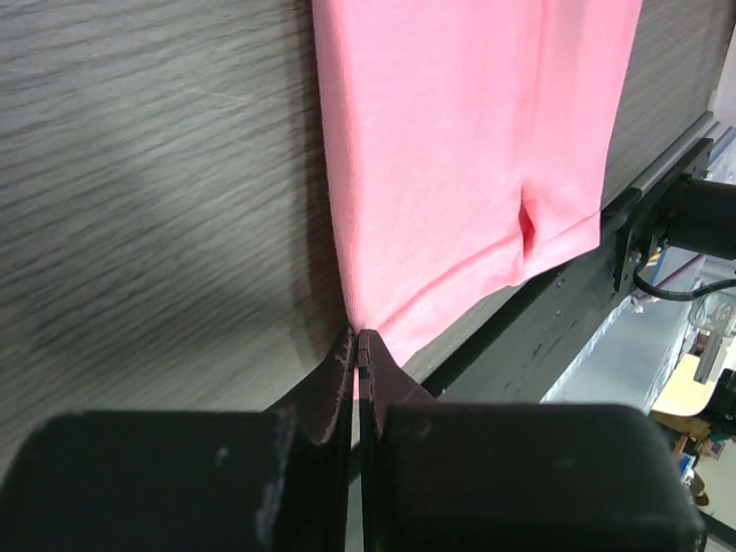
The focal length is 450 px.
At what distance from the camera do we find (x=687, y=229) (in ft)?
1.262

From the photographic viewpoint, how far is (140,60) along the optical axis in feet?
0.308

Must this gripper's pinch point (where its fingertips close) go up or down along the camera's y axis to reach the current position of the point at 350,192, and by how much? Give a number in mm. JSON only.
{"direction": "up", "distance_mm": 43}

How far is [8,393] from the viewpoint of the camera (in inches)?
3.83

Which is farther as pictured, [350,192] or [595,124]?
[595,124]

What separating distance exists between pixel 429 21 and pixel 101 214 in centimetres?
10.4

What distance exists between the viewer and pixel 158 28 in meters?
0.094

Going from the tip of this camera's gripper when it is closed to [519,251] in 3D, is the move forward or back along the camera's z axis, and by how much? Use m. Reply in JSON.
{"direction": "forward", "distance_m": 0.065}

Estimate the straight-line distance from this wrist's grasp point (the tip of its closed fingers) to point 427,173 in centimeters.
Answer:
5.9

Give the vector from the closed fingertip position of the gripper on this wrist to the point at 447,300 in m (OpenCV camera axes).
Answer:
(0.036, -0.009, 0.036)

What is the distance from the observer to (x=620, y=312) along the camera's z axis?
43.7 centimetres

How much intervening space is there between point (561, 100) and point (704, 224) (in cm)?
26.0

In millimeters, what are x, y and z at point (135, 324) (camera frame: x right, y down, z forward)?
(-58, 12, 112)

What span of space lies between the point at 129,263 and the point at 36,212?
0.071 ft

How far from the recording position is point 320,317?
15.8 cm

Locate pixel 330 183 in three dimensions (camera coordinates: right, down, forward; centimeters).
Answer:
(-1.1, -2.8, 13.4)

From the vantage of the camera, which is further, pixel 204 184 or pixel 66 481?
pixel 204 184

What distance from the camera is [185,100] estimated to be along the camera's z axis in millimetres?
103

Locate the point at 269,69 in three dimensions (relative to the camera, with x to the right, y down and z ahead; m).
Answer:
(-0.025, -0.053, 0.114)

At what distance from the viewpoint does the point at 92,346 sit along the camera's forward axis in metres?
0.107

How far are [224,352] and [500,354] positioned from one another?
7.37 inches

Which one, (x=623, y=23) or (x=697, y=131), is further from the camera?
(x=697, y=131)

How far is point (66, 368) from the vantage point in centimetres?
10.4

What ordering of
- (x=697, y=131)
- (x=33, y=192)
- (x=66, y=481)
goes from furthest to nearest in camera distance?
1. (x=697, y=131)
2. (x=33, y=192)
3. (x=66, y=481)

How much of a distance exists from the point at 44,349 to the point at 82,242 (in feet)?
0.084

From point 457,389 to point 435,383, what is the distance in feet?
0.064

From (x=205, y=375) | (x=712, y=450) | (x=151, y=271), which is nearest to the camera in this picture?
(x=151, y=271)
